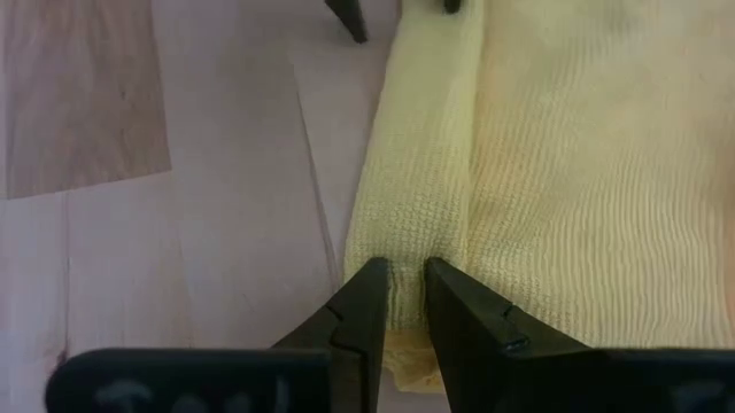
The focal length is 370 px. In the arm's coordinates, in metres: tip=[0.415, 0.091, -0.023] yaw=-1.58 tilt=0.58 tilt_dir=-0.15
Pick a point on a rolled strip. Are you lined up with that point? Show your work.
Rolled strip: at (403, 248)
Going straight down, the gripper lands at: (402, 271)
Error right in the image ≈ -0.001 m
Error up in the image ≈ 0.006 m
Image right, in the arm's axes = (cos(yaw), sin(yaw)) = (cos(-1.58), sin(-1.58)) = (-0.009, -1.000)
Image up, in the arm's axes = (-sin(yaw), cos(yaw)) = (1.000, -0.009)
Move = error right · image right + error up · image up = -0.001 · (-0.009, -1.000) + 0.006 · (1.000, -0.009) = (0.006, 0.001) m
Goal = tip + move = (0.415, 0.091) + (0.006, 0.001) = (0.421, 0.092) m
Length of the move = √(0.006² + 0.001²) = 0.006 m
Lined up (within 0.02 m)? 0.006 < 0.02, so yes
